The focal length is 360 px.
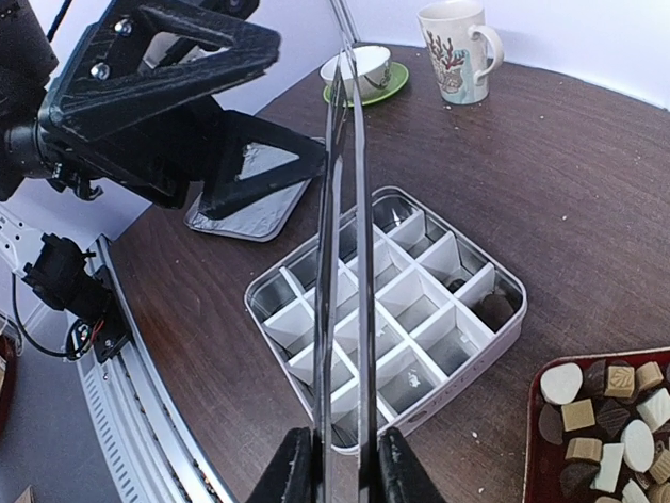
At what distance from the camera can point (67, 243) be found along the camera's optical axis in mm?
393

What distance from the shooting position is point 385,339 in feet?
0.898

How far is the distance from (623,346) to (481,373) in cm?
12.9

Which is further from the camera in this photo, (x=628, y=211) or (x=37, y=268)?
(x=37, y=268)

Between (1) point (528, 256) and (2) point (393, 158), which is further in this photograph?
(2) point (393, 158)

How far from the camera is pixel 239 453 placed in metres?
0.292

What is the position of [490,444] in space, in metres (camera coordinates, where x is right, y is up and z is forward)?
(0.118, -0.147, 0.231)

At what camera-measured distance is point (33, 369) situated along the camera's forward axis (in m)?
0.469

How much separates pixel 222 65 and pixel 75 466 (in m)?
0.506

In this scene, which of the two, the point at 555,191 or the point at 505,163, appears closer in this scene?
the point at 555,191

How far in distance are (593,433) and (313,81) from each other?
28.59 inches

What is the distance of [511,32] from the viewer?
486mm

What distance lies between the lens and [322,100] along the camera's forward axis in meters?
0.615

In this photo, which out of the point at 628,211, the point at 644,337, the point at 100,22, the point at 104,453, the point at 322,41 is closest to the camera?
the point at 100,22

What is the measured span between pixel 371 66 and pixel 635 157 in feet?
1.281

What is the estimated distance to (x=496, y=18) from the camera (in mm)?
488

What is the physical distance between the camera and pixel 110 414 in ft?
1.182

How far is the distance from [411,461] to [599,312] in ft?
0.915

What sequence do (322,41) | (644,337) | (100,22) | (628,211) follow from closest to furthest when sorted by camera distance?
1. (100,22)
2. (644,337)
3. (628,211)
4. (322,41)

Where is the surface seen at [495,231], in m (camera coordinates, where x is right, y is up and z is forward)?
(0.161, 0.020, 0.339)

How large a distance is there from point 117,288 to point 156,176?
0.443 metres

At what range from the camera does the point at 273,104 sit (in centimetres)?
67.7

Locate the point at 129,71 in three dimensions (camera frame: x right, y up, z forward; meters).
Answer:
(-0.078, 0.068, 0.110)
